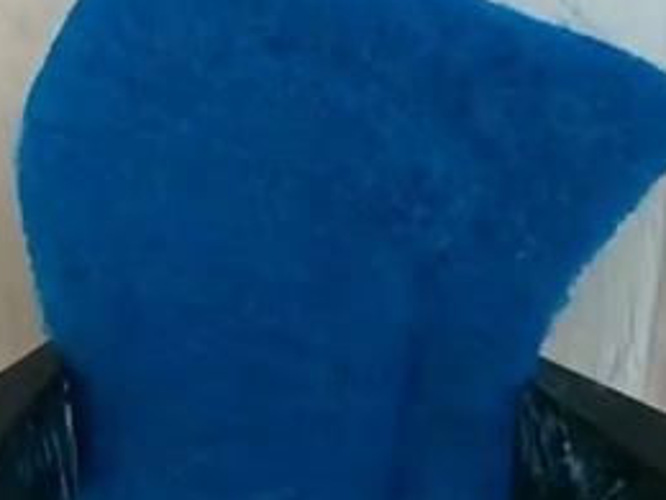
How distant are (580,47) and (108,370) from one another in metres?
0.061

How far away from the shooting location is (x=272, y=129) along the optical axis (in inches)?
3.46

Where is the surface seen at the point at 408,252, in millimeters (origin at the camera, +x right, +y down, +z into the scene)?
(8, 0, 92)

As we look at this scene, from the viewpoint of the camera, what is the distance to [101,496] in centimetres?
9.6

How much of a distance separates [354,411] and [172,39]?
46 millimetres

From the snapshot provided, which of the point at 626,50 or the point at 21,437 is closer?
the point at 21,437

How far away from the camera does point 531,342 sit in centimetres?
9.6

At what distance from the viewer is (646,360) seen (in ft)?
0.361

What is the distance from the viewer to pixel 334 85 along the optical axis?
0.087 meters

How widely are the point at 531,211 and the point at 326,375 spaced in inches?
1.11

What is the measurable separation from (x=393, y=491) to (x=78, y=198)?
0.048 meters

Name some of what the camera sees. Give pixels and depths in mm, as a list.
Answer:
- small blue sponge [321, 262]: 92 mm

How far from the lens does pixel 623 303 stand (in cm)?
10.8

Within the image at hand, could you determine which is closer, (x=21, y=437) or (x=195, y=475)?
(x=21, y=437)

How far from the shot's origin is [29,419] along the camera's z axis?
3.09 inches

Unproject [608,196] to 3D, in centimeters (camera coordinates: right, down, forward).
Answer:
(2.8, -0.6, 9.3)

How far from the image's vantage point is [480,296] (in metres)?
0.094
